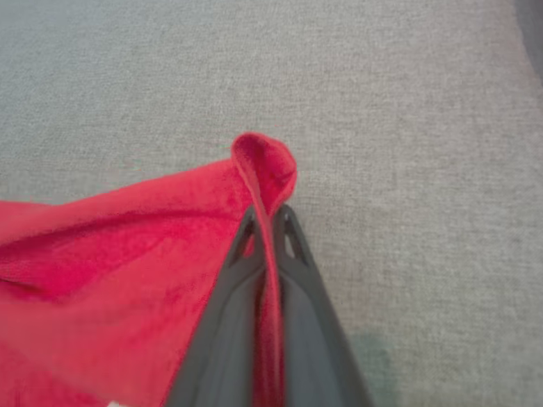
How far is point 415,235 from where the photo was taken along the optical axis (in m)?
0.138

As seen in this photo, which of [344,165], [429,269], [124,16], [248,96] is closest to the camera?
[429,269]

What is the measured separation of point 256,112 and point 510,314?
142 mm

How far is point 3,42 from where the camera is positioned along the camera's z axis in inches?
11.43

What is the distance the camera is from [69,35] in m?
0.265

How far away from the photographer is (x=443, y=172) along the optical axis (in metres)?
0.146

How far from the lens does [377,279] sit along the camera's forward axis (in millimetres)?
134

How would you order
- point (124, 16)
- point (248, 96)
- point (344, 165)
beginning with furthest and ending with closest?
1. point (124, 16)
2. point (248, 96)
3. point (344, 165)

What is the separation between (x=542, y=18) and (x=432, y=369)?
0.612 feet

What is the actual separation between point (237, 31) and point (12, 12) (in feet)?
0.873

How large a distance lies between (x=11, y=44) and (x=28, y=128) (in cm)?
12.9

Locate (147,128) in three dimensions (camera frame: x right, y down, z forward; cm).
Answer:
(-7.1, -4.2, 19.3)

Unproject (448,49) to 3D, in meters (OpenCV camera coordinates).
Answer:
(0.093, -0.080, 0.175)

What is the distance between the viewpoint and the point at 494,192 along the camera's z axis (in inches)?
5.44

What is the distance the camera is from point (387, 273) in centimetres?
13.4

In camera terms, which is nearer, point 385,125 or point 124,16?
point 385,125

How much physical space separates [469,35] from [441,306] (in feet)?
0.470

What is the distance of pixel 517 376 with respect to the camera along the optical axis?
0.375 ft

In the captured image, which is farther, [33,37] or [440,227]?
[33,37]

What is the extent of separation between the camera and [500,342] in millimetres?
119

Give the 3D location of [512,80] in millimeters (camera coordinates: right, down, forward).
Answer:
(115, -59, 159)

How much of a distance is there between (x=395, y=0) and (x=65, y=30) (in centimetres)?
25.3

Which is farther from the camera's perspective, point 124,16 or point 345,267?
point 124,16
